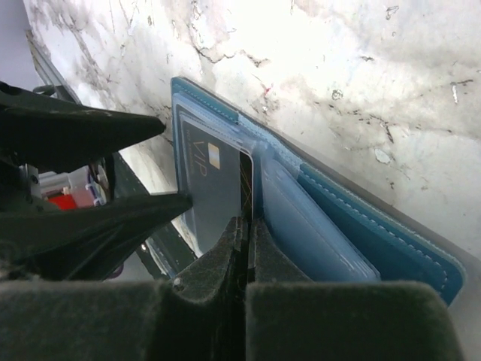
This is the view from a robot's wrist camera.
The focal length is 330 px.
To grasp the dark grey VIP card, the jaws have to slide left.
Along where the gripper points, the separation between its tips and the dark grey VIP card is 2.3 cm.
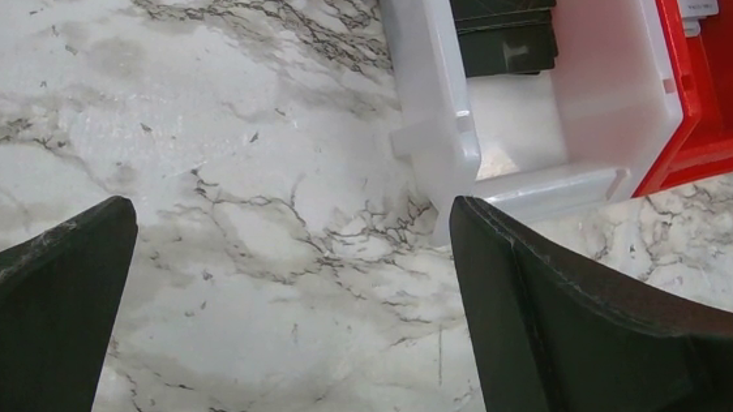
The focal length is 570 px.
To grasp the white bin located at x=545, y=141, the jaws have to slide right.
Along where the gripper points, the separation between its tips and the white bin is 13.2 cm.
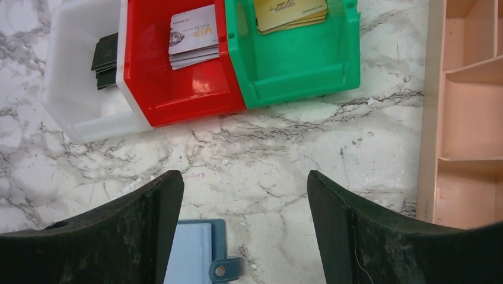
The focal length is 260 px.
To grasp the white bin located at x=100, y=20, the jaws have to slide left.
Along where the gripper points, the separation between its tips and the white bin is 28.2 cm.
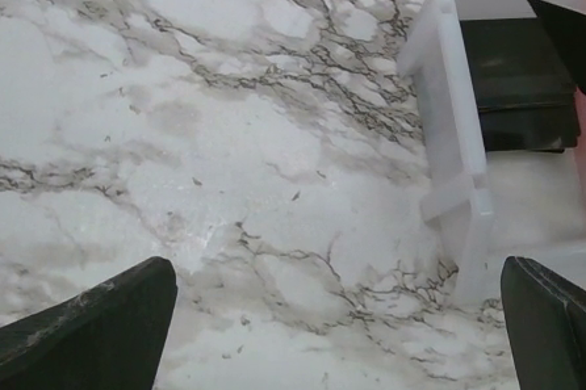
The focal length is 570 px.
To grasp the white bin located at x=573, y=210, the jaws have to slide right.
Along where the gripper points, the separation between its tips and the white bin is 14.3 cm.
